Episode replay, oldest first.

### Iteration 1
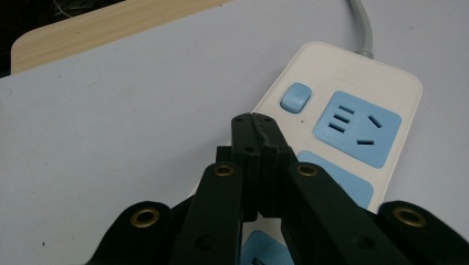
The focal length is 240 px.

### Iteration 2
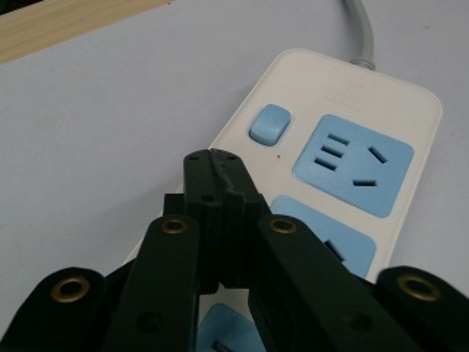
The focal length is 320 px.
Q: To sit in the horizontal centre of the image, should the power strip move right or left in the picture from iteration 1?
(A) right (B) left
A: B
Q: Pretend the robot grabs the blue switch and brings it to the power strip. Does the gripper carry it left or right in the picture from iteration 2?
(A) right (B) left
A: A
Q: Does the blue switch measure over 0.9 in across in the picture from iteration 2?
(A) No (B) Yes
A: A
